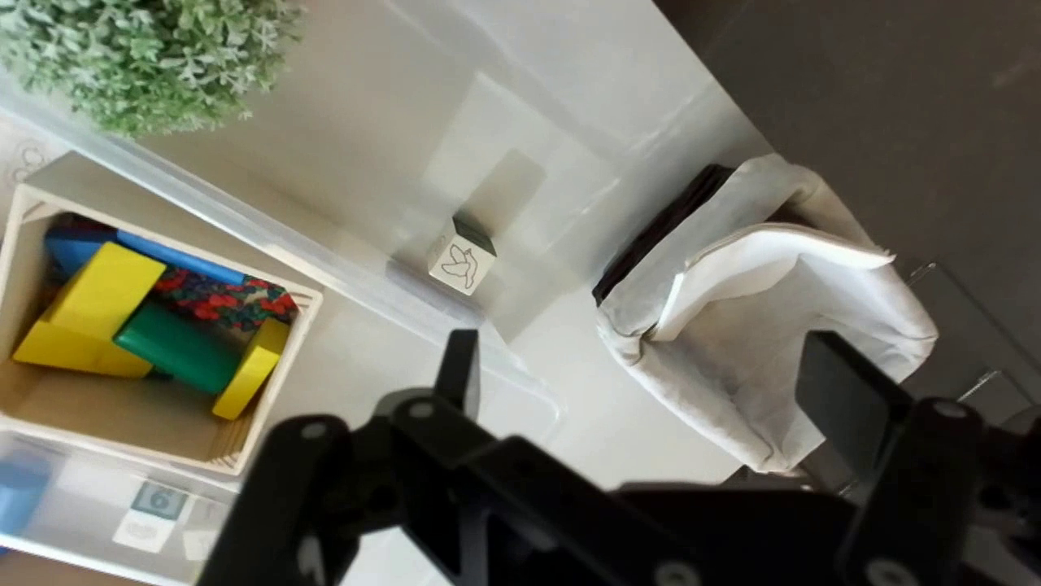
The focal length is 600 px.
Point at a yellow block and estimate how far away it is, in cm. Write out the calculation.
Pixel: (265, 347)
Edge pixels: (225, 418), (280, 322)
Apparent size = √((280 - 225)² + (418 - 322)²) = 111 px
True size ≈ 6.7 cm
Distance from the camera = focal length · true size / apparent size = 600 · 6.7 / 111 = 36.2 cm
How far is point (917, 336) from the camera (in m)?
0.383
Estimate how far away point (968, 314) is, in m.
1.469
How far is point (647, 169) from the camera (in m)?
0.388
